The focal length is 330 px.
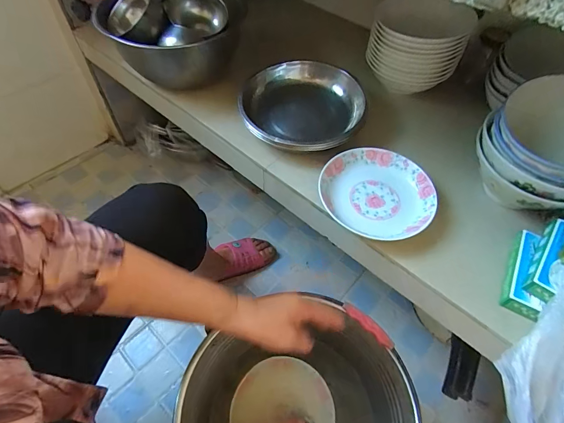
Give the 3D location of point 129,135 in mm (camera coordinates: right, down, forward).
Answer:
(-502, -248, 1085)

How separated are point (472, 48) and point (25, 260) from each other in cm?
85.1

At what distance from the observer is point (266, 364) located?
59.3 cm

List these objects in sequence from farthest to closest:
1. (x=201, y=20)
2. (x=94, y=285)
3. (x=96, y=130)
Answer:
(x=96, y=130), (x=201, y=20), (x=94, y=285)

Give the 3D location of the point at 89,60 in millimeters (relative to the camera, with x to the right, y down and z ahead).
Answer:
(-514, -402, 881)

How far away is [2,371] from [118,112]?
0.940 metres

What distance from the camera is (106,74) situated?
2.971 ft

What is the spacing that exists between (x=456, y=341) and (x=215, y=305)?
490 millimetres

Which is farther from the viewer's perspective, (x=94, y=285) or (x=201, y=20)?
(x=201, y=20)

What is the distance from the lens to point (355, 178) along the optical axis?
543 mm

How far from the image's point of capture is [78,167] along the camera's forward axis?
106.2 cm

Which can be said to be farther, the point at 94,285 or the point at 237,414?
the point at 237,414

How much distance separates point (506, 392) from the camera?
315mm

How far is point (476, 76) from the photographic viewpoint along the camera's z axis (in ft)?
2.286

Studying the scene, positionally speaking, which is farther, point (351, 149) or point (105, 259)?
point (351, 149)

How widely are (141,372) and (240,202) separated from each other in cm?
49.8

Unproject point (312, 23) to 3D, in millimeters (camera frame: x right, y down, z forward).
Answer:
(81, -497, 875)

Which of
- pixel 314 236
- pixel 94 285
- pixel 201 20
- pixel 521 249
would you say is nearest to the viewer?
pixel 94 285

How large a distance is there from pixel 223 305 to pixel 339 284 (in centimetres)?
55.5

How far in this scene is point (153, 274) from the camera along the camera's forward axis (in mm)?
344

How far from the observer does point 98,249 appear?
327 millimetres

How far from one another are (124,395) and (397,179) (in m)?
0.694

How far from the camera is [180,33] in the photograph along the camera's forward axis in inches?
23.81
